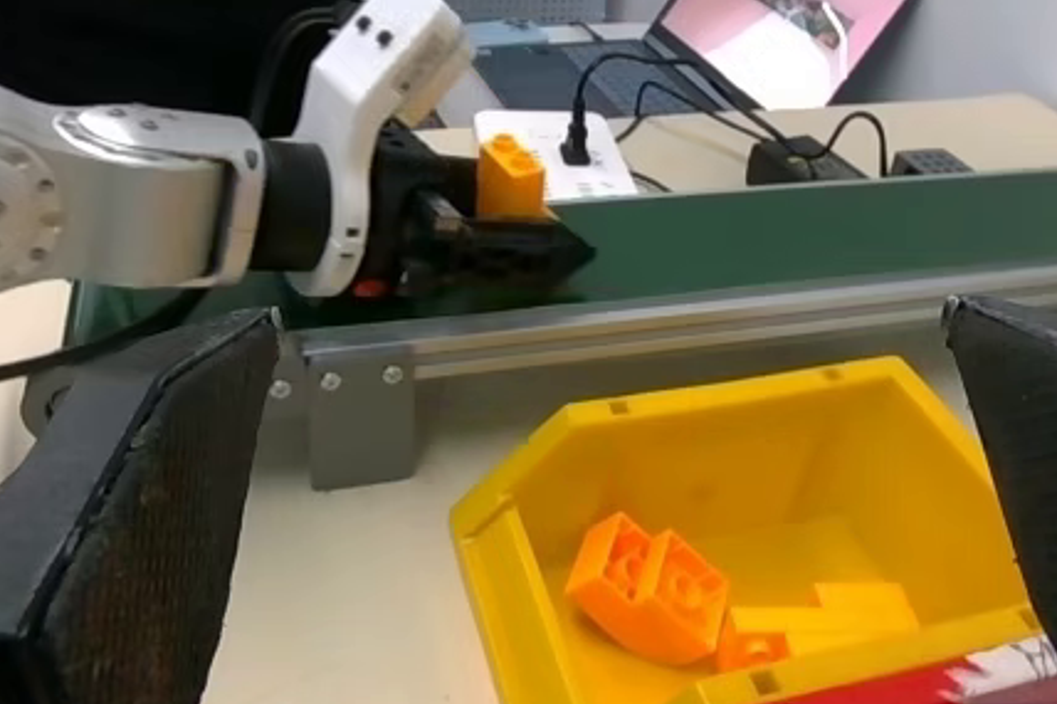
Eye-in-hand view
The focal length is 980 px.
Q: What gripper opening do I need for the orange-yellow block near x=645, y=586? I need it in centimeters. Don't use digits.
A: Five centimetres
